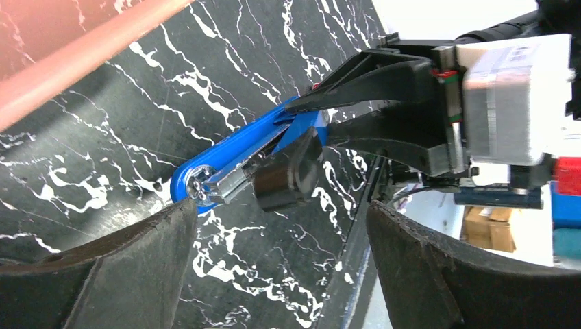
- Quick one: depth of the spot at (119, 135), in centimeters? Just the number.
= 22.8
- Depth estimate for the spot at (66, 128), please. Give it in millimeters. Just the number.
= 203
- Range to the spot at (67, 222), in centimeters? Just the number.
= 20.2
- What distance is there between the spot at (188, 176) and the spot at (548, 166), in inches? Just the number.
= 7.3
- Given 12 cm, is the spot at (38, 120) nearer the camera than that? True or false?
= false
